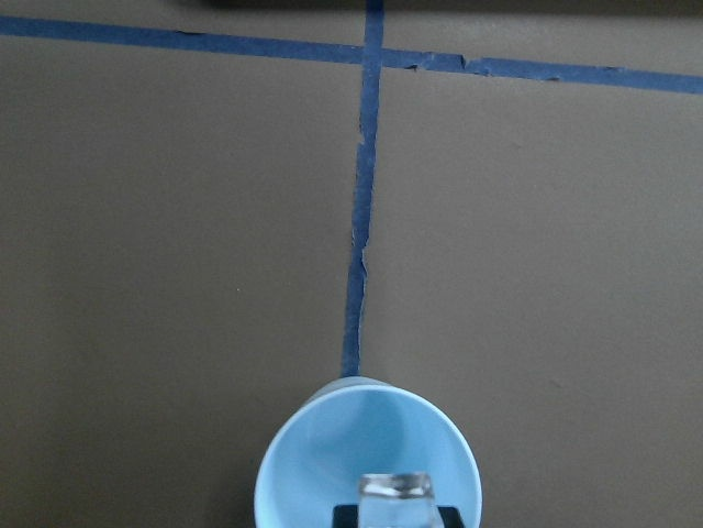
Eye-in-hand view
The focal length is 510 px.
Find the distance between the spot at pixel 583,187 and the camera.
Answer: approximately 26.7 cm
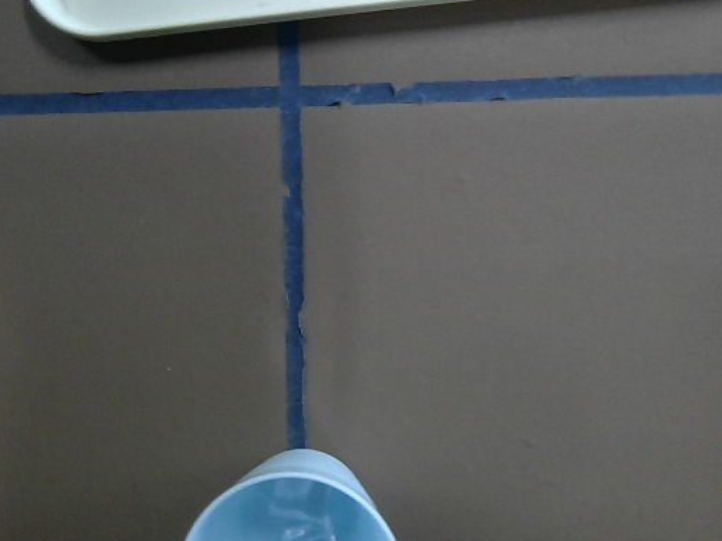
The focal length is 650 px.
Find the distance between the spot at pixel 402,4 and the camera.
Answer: approximately 30.2 cm
